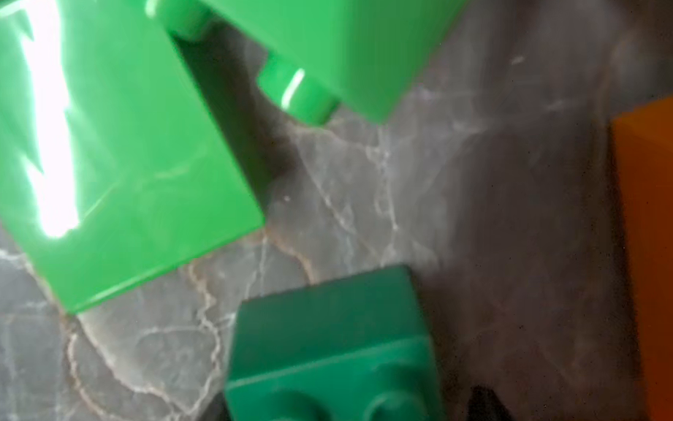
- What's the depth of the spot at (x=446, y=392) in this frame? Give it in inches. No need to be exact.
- Roughly 4 inches from the viewpoint.
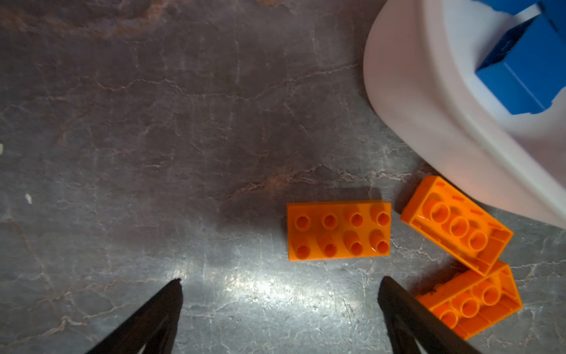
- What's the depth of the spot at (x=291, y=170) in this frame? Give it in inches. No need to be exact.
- Roughly 5 inches from the viewpoint.
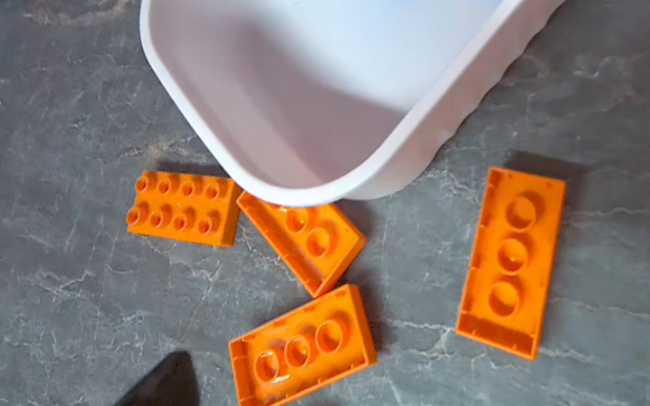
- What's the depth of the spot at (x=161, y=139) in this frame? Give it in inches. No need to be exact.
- Roughly 13 inches from the viewpoint.
